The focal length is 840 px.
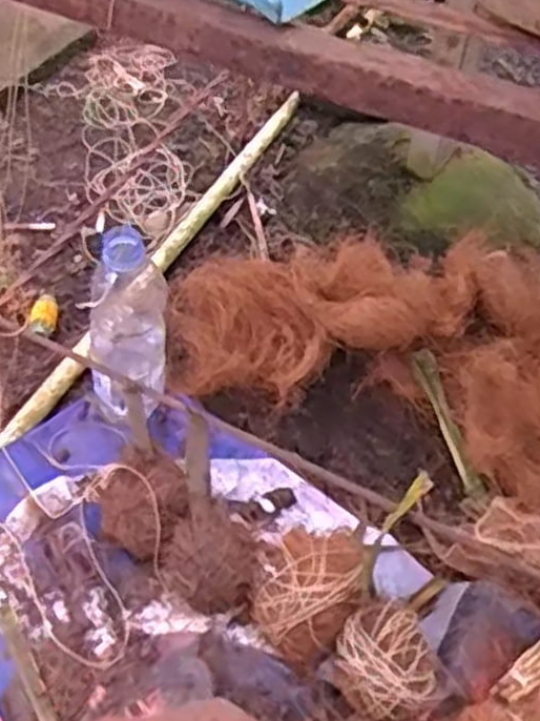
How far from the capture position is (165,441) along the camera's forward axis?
815 millimetres

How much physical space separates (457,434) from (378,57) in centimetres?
49.4

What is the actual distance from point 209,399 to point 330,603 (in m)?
0.232

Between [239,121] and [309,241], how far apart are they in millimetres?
233

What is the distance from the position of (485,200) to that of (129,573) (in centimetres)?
57.7

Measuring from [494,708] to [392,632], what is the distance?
0.080m

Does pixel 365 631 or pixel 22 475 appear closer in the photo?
pixel 365 631

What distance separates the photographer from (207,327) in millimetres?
819

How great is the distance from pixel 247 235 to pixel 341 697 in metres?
0.514

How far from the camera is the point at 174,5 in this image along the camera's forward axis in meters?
0.394

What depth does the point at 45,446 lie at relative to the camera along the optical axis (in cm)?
78.2

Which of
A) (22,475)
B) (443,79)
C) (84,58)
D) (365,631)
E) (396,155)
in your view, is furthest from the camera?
(84,58)

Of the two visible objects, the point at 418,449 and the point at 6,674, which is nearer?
the point at 6,674

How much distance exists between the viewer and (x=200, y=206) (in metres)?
0.992

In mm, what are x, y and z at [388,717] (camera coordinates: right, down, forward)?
(83, 252, 645)

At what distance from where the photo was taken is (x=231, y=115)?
1.115 meters

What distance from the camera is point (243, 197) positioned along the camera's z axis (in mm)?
1015

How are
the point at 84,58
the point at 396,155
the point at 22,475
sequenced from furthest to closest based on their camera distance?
the point at 84,58, the point at 396,155, the point at 22,475

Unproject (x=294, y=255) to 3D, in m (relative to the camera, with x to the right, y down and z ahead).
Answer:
(0.028, -0.123, 0.974)

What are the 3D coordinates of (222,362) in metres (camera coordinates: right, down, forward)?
(-0.047, 0.000, 0.815)

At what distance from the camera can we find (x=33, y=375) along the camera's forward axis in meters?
0.839

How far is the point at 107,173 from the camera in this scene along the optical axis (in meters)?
1.030

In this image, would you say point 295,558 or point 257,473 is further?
point 257,473
